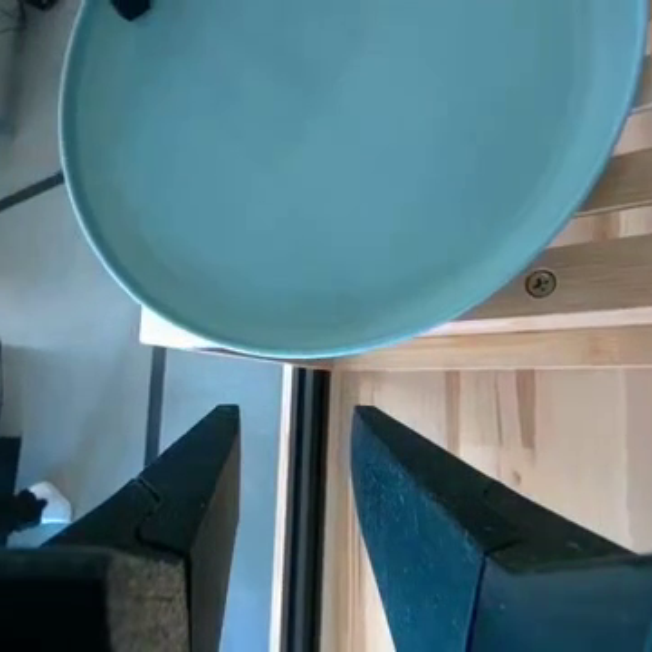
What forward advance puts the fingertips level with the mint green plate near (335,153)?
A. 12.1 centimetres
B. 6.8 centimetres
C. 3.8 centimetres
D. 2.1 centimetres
A.

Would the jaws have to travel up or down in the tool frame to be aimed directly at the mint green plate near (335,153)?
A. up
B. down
A.

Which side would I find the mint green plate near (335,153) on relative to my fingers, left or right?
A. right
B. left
A.

